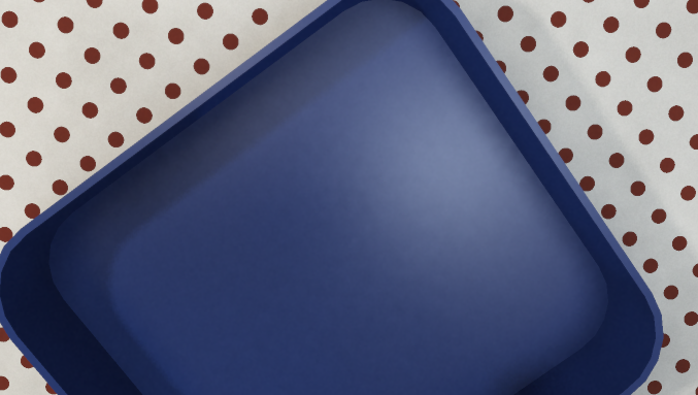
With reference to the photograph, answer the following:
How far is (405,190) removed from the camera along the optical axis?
0.922ft

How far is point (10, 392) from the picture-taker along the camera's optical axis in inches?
11.54

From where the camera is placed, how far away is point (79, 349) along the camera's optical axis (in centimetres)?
27.1

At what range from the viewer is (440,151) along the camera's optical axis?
0.915 feet

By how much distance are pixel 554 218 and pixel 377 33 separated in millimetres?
108

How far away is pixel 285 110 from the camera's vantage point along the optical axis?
27.4 centimetres

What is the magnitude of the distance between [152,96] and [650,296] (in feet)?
0.685

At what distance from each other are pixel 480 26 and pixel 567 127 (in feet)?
0.184

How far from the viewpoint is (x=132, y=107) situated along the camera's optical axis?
0.275m

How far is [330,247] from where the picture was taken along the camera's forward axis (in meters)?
0.284

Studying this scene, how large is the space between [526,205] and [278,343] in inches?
4.78

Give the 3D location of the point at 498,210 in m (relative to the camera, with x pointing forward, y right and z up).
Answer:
(0.284, 0.063, -0.006)

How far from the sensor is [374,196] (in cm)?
28.1

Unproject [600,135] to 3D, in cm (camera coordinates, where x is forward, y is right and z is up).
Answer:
(28.3, 10.6, 2.6)
